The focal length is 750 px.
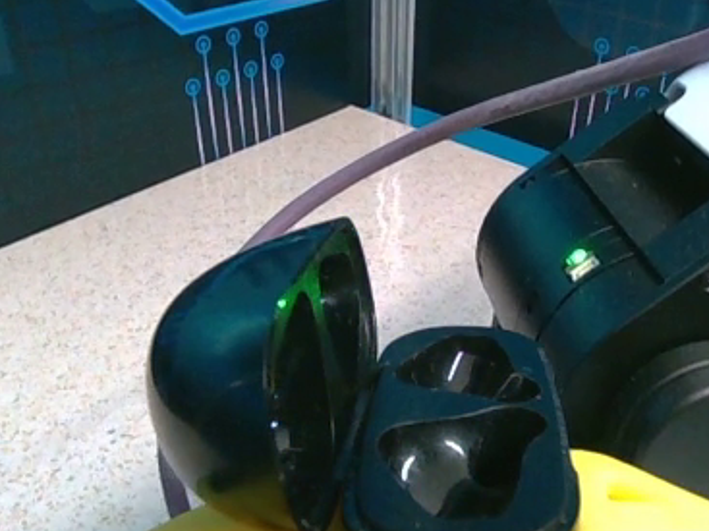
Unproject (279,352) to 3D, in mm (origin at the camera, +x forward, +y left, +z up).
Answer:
(65, 6, -7)

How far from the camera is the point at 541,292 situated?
0.536 feet

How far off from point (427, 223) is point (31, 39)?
0.37 m

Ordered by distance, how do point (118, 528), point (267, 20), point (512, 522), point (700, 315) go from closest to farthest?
point (512, 522), point (700, 315), point (118, 528), point (267, 20)

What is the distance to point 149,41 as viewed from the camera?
0.71 meters

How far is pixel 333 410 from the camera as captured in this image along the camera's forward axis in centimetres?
7.5

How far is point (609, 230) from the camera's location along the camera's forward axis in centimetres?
16.0

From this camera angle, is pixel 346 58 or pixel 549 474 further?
pixel 346 58

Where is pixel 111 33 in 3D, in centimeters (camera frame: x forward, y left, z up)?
(68.0, 21.2, 20.4)

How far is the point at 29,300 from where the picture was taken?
0.62 meters

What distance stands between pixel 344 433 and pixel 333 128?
832 millimetres

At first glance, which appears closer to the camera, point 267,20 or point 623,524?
point 623,524

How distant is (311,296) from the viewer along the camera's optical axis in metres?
0.08

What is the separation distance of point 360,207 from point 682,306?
59.6cm

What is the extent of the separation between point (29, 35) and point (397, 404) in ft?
2.12

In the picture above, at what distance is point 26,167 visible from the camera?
2.200 feet

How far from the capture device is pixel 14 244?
2.248 feet

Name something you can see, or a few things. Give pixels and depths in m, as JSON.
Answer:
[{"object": "charging case", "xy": [462, 441], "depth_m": 0.074}]
